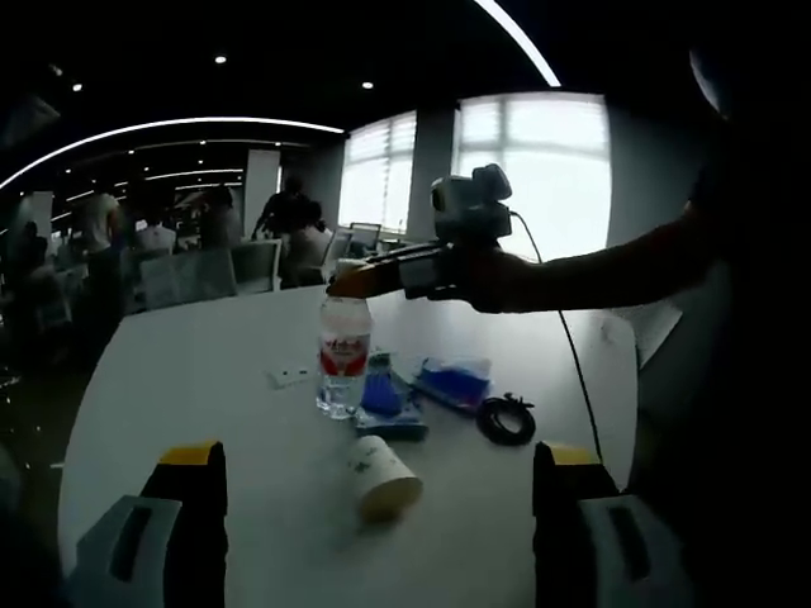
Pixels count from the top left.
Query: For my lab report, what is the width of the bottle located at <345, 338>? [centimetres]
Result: 5.0
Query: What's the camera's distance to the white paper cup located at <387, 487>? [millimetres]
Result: 232
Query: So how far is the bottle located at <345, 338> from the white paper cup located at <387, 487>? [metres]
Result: 0.157
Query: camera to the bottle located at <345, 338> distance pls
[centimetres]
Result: 26.0
